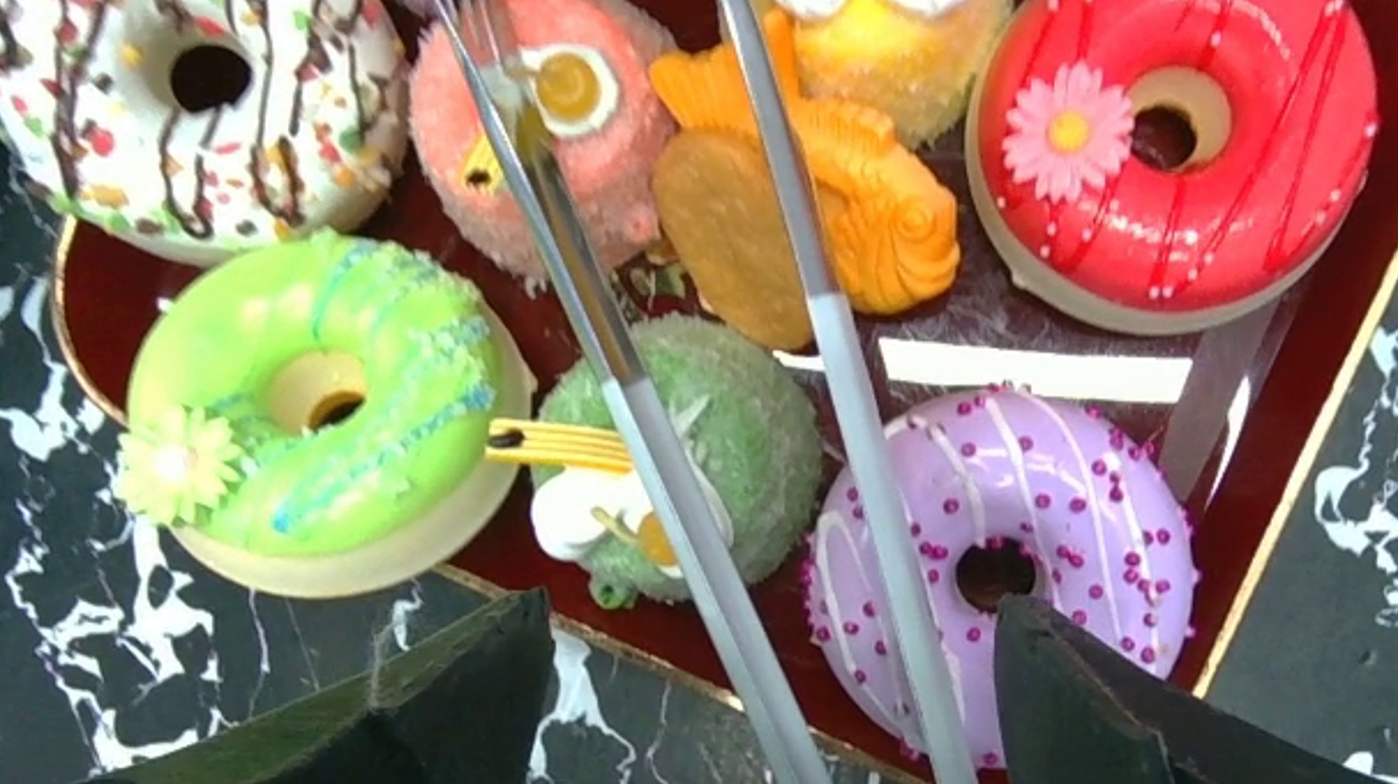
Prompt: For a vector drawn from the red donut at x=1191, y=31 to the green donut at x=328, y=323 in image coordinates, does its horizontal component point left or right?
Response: Left.

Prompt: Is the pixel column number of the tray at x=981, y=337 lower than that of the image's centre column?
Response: No.

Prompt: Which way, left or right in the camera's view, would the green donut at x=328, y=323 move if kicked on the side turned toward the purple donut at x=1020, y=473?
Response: Left.

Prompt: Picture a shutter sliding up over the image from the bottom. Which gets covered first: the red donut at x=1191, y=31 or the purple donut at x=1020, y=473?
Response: The purple donut.

